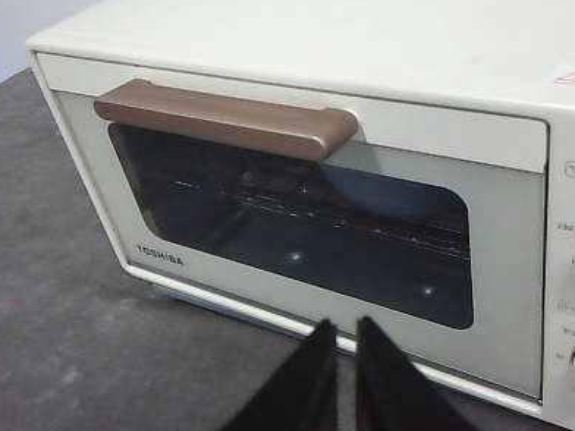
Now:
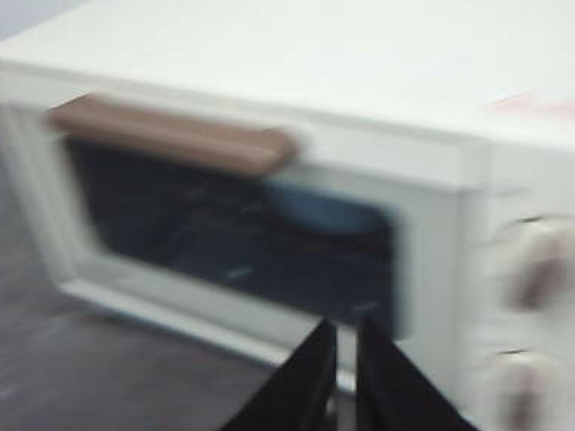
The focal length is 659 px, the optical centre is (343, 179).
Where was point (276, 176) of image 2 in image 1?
[332, 158]
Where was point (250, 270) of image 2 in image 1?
[308, 255]
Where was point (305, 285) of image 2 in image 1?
[365, 269]
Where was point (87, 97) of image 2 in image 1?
[135, 82]
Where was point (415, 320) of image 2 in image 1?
[483, 305]
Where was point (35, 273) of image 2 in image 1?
[97, 256]
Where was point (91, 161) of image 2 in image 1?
[144, 147]
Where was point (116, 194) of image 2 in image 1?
[170, 179]
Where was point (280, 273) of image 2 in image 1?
[339, 257]
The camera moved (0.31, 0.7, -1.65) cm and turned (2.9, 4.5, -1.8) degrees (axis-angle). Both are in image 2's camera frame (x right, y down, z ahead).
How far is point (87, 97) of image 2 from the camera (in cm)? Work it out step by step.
Match in image 1: (135, 82)
Lens distortion: small
Corrected for the turn = (135, 82) rotated by (-2.9, -4.5, 1.8) degrees = (81, 106)
Disparity in y = 106 - 97 = 9 px, too small to triangulate
Depth by eye ≈ 35.1 cm
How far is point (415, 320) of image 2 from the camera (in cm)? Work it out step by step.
Match in image 1: (483, 305)
Lens distortion: small
Corrected for the turn = (483, 305) rotated by (-2.9, -4.5, 1.8) degrees = (426, 342)
Disparity in y = 342 - 320 = 22 px
Pixels from centre = 342 - 179 = 163 px
Depth = (focal length × move down - pixels from centre × move ahead) / disparity = (659 × 0.7 - 163 × (-1.65)) / 22 = (461.3 - (-268.95)) / 22 = 730.25 / 22 = 33.2 cm
